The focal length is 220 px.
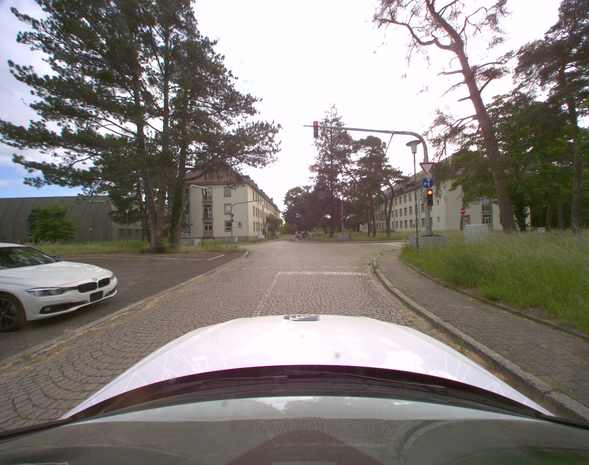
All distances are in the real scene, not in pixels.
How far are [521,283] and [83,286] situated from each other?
853cm

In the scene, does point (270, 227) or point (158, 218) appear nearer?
point (158, 218)

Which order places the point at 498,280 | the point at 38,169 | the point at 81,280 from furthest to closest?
the point at 38,169, the point at 498,280, the point at 81,280

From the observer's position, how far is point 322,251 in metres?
17.4

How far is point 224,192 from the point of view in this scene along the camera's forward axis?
4517 cm

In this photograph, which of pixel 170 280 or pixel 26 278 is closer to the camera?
pixel 26 278

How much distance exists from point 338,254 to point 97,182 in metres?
14.0

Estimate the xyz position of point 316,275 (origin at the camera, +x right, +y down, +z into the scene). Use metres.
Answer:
(0.62, 1.51, 7.60)

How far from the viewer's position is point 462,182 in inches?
886

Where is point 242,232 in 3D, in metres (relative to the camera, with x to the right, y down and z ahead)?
(-11.49, 0.21, 44.97)

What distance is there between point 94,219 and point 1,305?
5599 centimetres

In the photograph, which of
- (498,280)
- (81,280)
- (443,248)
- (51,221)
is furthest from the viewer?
(51,221)

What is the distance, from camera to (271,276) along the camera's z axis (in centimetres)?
764

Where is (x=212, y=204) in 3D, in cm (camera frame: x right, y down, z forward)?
(-1756, -546, 4505)

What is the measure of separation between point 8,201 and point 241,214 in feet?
160

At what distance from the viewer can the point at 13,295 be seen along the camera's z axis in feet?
12.2

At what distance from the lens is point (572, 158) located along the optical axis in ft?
46.3

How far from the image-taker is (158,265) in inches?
415

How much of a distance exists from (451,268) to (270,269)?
6.26m

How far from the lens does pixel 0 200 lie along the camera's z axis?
1815 inches

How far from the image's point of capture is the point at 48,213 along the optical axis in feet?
106

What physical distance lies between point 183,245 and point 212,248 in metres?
2.30

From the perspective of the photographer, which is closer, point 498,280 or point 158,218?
point 498,280
